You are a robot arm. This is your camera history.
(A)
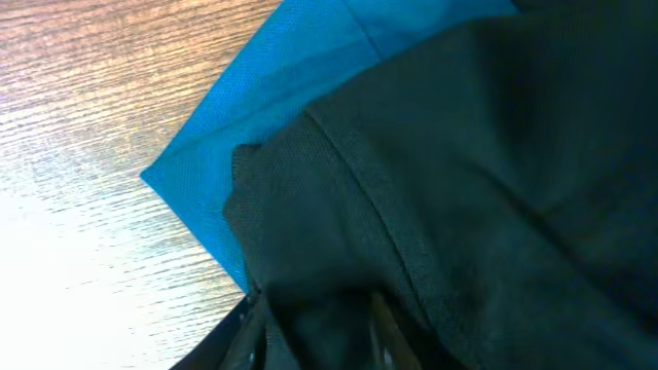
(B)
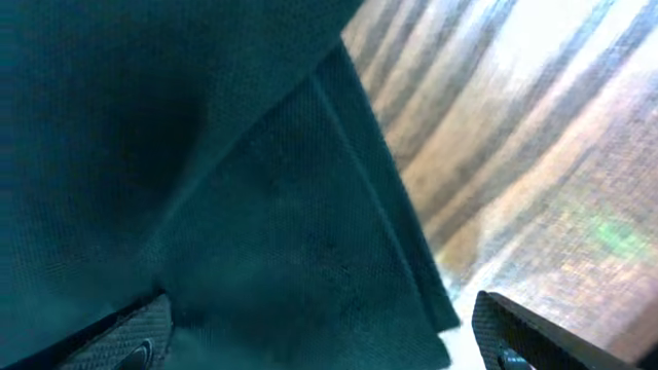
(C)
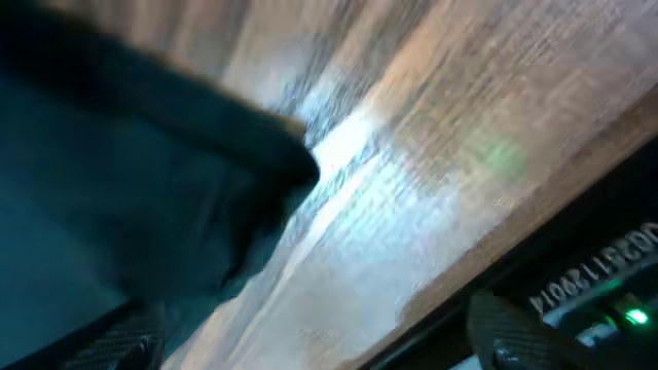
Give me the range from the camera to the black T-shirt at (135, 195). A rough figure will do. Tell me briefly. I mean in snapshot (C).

I'd estimate 3 inches.

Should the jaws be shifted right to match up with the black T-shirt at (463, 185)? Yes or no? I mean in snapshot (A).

Yes.

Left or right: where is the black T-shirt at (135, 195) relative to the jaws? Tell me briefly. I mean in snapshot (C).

Left, that's it.

